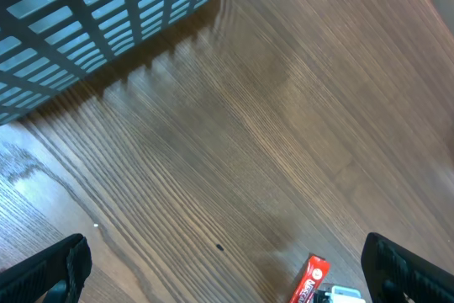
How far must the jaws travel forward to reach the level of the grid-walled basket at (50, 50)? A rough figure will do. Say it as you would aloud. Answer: one hundred forty-three millimetres
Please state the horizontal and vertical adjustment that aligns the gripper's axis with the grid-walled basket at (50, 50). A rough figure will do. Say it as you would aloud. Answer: one hundred thirty-one millimetres left, then fifty-one millimetres up
